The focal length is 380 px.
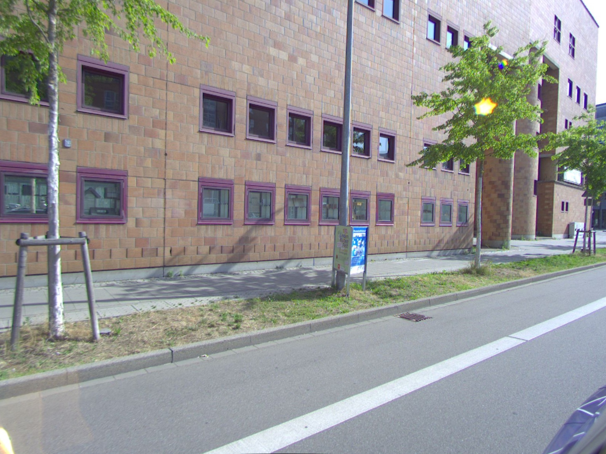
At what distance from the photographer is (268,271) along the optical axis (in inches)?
359

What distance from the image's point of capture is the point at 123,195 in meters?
7.36

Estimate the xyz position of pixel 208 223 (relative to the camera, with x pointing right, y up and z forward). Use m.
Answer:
(-2.16, 0.08, 8.49)

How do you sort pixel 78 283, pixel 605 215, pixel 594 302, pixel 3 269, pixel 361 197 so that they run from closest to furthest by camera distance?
pixel 3 269
pixel 78 283
pixel 594 302
pixel 361 197
pixel 605 215

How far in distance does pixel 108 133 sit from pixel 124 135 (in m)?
0.29

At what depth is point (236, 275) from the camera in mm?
8272

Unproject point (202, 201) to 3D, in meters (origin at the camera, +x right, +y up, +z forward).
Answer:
(-2.28, 0.55, 8.37)

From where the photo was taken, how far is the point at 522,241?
22.3m

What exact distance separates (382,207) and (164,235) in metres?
7.55

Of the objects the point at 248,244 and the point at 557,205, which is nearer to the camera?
the point at 248,244

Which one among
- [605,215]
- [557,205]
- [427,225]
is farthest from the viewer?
[605,215]

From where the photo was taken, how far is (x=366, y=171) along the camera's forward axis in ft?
38.3

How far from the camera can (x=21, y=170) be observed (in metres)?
6.28

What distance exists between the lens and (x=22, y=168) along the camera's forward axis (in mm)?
6270

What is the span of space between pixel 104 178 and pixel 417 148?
10074mm

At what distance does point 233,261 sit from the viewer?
8.95 metres

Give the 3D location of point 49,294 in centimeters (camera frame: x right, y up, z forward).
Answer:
(-410, -105, 591)

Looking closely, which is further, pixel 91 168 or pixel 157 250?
pixel 157 250

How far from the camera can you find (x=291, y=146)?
9842mm

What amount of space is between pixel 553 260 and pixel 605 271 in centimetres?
153

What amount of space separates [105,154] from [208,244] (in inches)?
109

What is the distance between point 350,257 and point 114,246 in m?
4.60

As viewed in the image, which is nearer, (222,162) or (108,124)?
(108,124)
